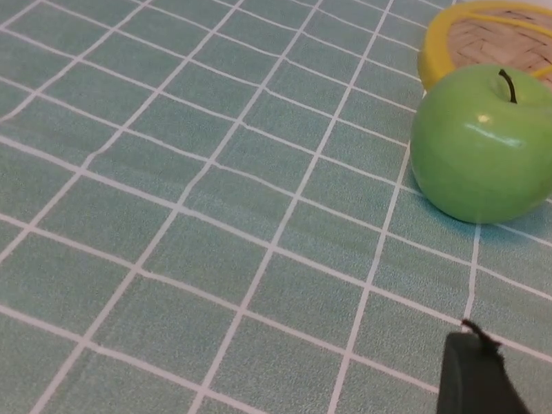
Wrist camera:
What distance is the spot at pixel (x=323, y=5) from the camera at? Roughly 463 millimetres.
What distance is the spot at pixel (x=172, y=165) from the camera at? Roughly 307 millimetres.
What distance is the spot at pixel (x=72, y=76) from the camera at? Roughly 339 millimetres.
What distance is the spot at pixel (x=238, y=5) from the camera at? Roughly 433 millimetres.
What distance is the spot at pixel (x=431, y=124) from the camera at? Roughly 303 millimetres.
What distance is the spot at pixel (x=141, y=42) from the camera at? Roughly 376 millimetres.
